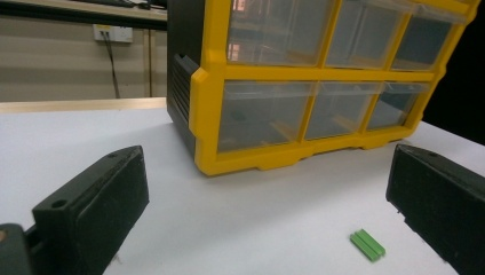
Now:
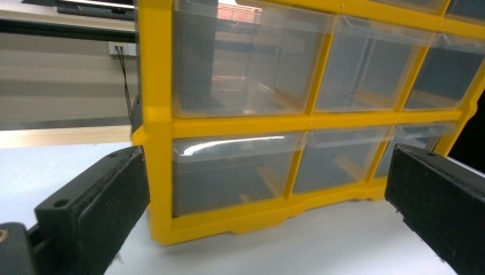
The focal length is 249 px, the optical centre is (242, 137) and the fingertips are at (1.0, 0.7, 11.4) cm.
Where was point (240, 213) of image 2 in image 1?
[266, 151]
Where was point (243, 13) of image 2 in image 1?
out of view
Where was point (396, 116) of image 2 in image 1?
[384, 73]
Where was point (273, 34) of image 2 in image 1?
out of view
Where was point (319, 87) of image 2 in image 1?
[329, 45]
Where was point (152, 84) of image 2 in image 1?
[215, 29]
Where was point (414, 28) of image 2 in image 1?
out of view
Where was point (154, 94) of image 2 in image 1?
[215, 39]
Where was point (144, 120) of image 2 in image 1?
[202, 63]
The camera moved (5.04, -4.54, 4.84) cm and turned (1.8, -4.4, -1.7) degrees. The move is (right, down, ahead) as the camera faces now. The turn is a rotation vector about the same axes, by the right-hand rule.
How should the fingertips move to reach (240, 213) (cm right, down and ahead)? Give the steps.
In image 1: (266, 151)
Lens distortion: small
With the camera's turn undone = (266, 151) rotated by (-1.8, 4.4, 1.7) degrees = (285, 160)
Shift in y = 160 - 213 = -53 px
Pixels from centre = 160 - 137 = 23 px
Depth = (focal length × move down - pixels from centre × move ahead) / shift = (249 × (-4.54) - 23 × 4.84) / (-53) = (-1130.46 - 111.32) / (-53) = -1241.78 / (-53) = 23.4 cm
Right of the camera = (x - centre x) × depth / focal length = (240 - 242) × 23.4 / 249 = -0.2 cm
Down from the camera = (y - centre y) × depth / focal length = (213 - 137) × 23.4 / 249 = 7.1 cm
From the fingertips = (right, down, depth) - fingertips = (-0.2, 7.1, 23.4) - (1.0, 0.7, 11.4) = (-1.2, 6.4, 12.0) cm
Is that point where the fingertips would close? no
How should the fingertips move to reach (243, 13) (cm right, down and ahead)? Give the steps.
In image 1: out of view, so can't triangulate
Depth ≈ 15.3 cm
Right of the camera = (x - centre x) × depth / focal length = (243 - 242) × 15.3 / 249 = 0.1 cm
Down from the camera = (y - centre y) × depth / focal length = (13 - 137) × 15.3 / 249 = -7.6 cm
From the fingertips = (right, down, depth) - fingertips = (0.1, -7.6, 15.3) - (1.0, 0.7, 11.4) = (-0.9, -8.3, 3.9) cm
Is that point where the fingertips would close? no
